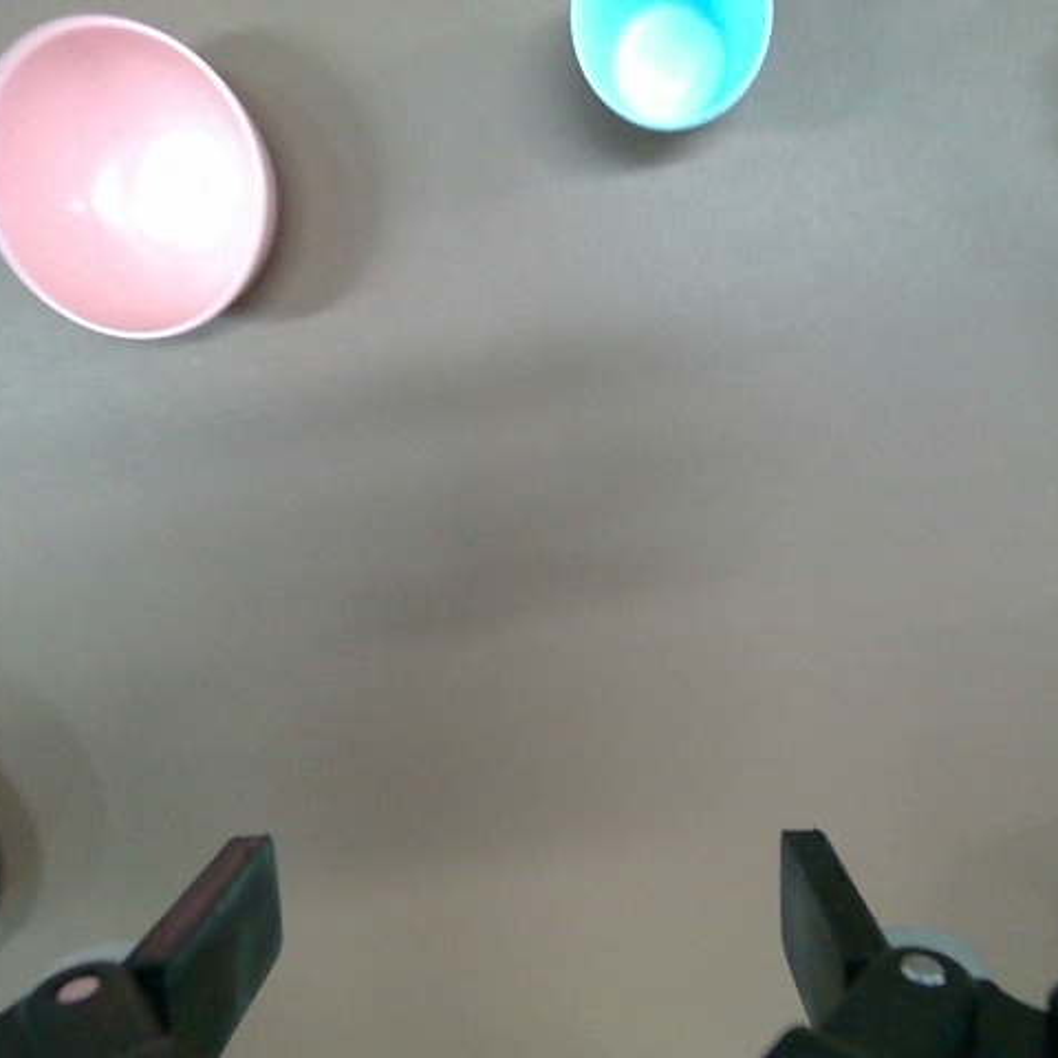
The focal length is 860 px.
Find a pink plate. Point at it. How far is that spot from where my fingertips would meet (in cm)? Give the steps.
Where the fingertips would meet: pixel (533, 843), depth ≈ 16.4 cm
Pink plate: pixel (122, 166), depth ≈ 41.6 cm
Forward = object depth - fingertip depth = 41.6 - 16.4 = 25.2 cm
Right of the fingertips ≈ -22.0 cm
Down from the fingertips ≈ -24.0 cm
Total distance = √(forward² + right² + down²) = √(25.2² + (-22.0)² + (-24.0)²) = 41.2 cm
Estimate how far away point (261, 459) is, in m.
0.471
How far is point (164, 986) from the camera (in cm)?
11.2
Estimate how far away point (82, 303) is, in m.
0.417
